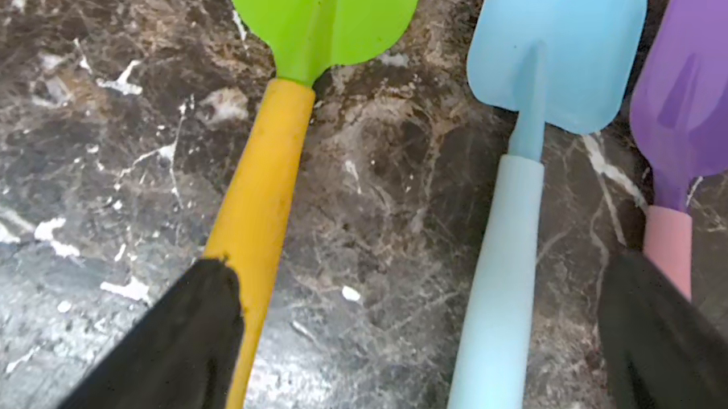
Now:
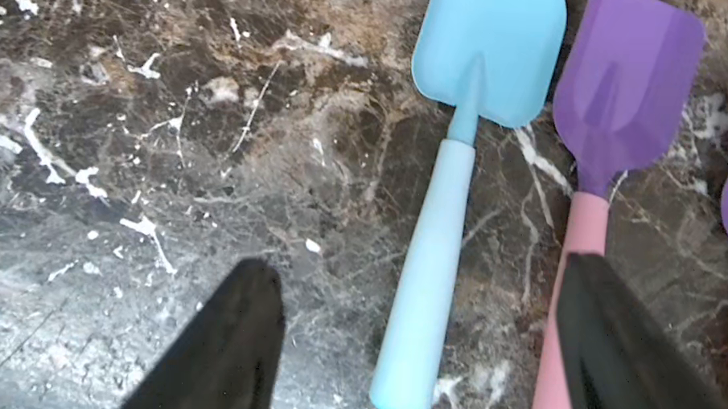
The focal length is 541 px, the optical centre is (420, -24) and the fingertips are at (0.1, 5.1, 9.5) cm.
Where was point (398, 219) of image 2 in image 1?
[452, 252]
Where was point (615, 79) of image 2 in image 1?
[694, 70]
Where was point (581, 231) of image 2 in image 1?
[665, 252]
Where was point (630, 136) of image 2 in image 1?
[707, 135]
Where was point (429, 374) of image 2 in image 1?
out of view
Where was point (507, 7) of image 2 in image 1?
out of view
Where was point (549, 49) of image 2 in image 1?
[627, 38]
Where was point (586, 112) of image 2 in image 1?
[660, 110]
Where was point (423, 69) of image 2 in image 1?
[481, 67]
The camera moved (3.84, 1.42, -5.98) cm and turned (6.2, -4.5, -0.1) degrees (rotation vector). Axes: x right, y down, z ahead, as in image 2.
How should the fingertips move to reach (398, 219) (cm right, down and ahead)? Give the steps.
Match in image 1: (452, 252)
Lens distortion: small
Without the rotation = (452, 252) rotated by (-6.2, 4.5, 0.1) degrees = (498, 333)
Disparity in y = 333 - 219 = 114 px
Pixels from centre = 333 - (-24) = 357 px
Depth = (focal length · move down - pixels from centre · move ahead) / disparity = (541 · 1.42 - 357 · (-5.98)) / 114 = (768.22 - (-2134.86)) / 114 = 2903.08 / 114 = 25.5 cm
Right of the camera ≈ -1.0 cm
Down from the camera ≈ 10.7 cm
From the fingertips = (right, down, depth) - fingertips = (-1.0, 10.7, 25.5) - (0.1, 5.1, 9.5) = (-1.1, 5.6, 16.0) cm
If I closed now, would that point be between the fingertips? no
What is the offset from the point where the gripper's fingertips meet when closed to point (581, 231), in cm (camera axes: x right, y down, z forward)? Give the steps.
Match in image 1: (665, 252)
Lens distortion: small
Without the rotation = (665, 252) rotated by (-6.2, 4.5, 0.1) degrees = (736, 345)
Disparity in x = 736 - 581 = 155 px
Pixels from centre = 736 - 420 = 316 px
Depth = (focal length · move right - pixels from centre · move ahead) / disparity = (541 · 3.84 - 316 · (-5.98)) / 155 = (2077.44 - (-1889.68)) / 155 = 3967.12 / 155 = 25.6 cm
Right of the camera ≈ 7.6 cm
Down from the camera ≈ 11.3 cm
From the fingertips = (right, down, depth) - fingertips = (7.6, 11.3, 25.6) - (0.1, 5.1, 9.5) = (7.5, 6.2, 16.1) cm
If I closed now, would that point be between the fingertips? no
